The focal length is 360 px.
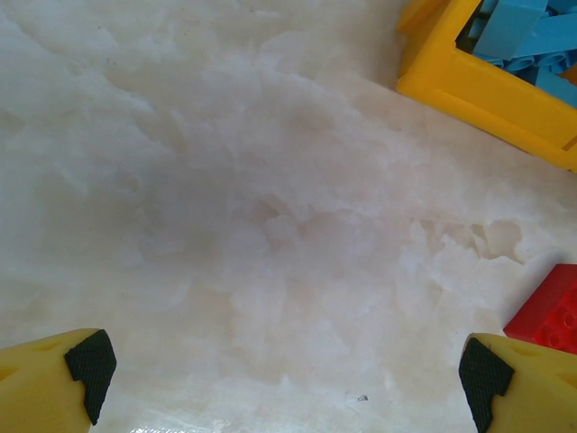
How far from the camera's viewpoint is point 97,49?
0.166m

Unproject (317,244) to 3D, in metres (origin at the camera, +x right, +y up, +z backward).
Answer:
(0.019, -0.013, -0.187)

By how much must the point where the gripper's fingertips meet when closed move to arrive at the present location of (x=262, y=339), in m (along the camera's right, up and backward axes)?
(-0.011, -0.025, -0.080)

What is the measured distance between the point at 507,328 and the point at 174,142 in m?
0.219

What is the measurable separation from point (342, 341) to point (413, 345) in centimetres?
4.4

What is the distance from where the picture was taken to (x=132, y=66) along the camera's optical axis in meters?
0.170

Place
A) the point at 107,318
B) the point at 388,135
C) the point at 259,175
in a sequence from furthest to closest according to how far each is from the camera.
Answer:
the point at 388,135
the point at 259,175
the point at 107,318

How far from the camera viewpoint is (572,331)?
20.3 centimetres

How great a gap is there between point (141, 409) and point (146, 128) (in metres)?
0.129

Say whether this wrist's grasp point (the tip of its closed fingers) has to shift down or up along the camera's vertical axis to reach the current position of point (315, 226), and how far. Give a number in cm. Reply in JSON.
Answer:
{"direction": "up", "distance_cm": 3.0}

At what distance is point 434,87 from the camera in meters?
0.175

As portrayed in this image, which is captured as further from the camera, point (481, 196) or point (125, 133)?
point (481, 196)

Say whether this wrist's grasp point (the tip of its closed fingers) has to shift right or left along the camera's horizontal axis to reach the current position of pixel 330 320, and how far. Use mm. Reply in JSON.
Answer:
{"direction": "right", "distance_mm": 24}

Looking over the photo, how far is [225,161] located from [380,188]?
3.46 inches

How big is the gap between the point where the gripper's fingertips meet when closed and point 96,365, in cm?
4.8

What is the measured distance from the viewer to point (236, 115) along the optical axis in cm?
18.2

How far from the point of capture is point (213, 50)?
18.2 cm

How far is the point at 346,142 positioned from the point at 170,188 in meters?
0.098

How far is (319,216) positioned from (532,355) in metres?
0.122

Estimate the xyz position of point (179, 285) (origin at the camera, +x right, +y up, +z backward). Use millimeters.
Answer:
(-48, -31, -166)

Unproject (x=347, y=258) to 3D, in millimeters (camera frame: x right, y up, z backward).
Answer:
(35, -21, -191)

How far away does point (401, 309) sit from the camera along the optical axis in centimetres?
19.7

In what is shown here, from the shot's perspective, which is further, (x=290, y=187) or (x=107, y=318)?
(x=290, y=187)

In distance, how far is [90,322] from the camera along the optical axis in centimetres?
15.4

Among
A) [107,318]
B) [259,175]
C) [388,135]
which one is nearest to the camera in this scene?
[107,318]

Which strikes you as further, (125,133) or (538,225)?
(538,225)

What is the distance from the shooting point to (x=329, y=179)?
0.632 feet
